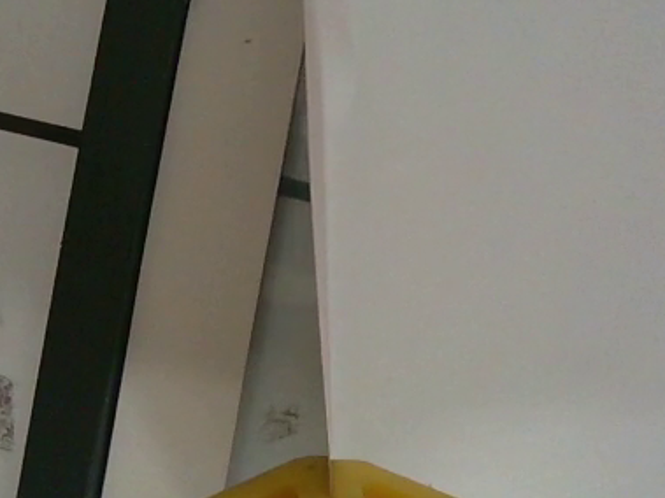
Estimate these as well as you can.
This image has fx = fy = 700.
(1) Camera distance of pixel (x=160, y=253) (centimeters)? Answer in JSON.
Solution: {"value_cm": 15.1}
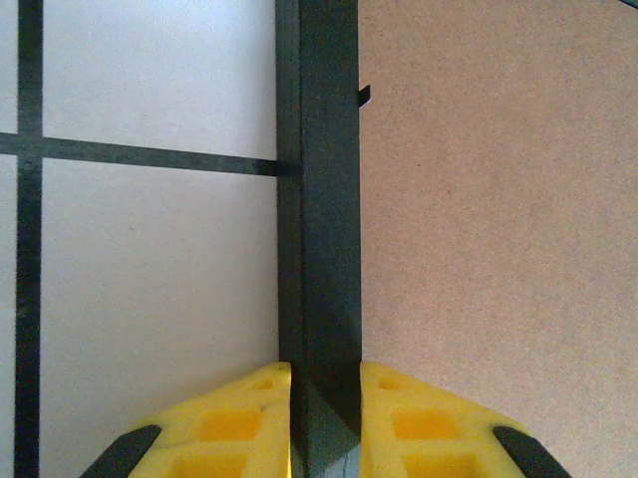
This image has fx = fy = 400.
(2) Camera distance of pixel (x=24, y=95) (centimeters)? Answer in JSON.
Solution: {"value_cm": 7.4}
